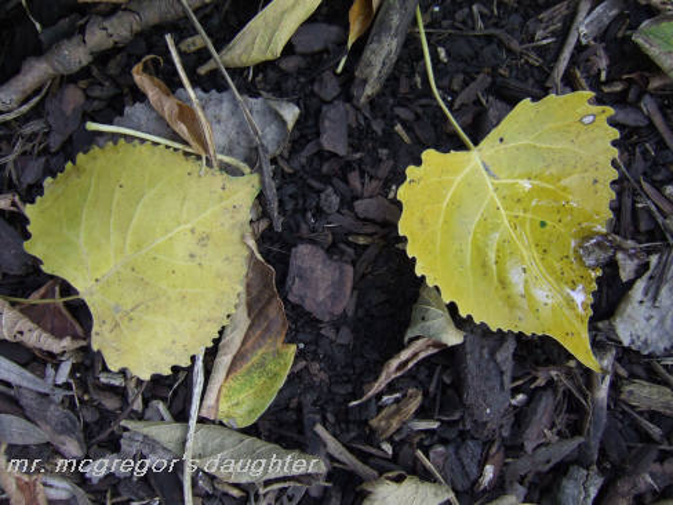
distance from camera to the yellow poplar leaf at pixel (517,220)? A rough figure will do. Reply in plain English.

The camera sees the yellow poplar leaf at pixel (517,220) at a depth of 306 mm.

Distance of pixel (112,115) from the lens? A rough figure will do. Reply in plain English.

The camera sees pixel (112,115) at a depth of 320 mm.

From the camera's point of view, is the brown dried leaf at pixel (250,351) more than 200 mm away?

Yes

